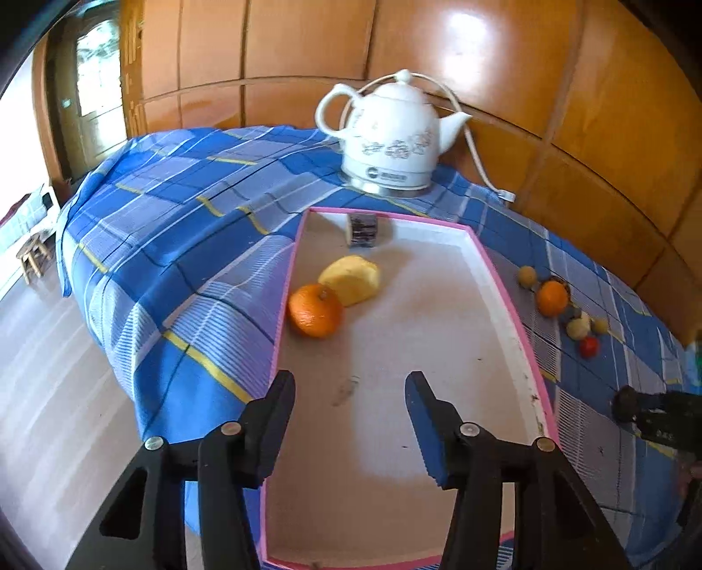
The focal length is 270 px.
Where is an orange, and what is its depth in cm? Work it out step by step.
Pixel: (315, 307)
Opposite edges: (300, 287), (331, 333)
Apparent size = √((331 - 300)² + (333 - 287)²) = 55 px
Actual size ≈ 3.8 cm
Depth = focal length · actual size / apparent size = 270 · 3.8 / 55 = 18.7 cm
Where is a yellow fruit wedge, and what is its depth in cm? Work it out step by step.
Pixel: (352, 276)
Opposite edges: (334, 261), (371, 296)
Apparent size = √((371 - 334)² + (296 - 261)²) = 51 px
Actual size ≈ 4.3 cm
Depth = focal length · actual size / apparent size = 270 · 4.3 / 51 = 22.8 cm
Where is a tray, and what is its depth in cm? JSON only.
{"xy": [349, 497], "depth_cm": 12.8}
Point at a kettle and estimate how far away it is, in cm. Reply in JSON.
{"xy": [395, 137], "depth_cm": 31.0}
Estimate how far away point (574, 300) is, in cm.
28.9
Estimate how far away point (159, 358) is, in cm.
17.3
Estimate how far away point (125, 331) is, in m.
0.18
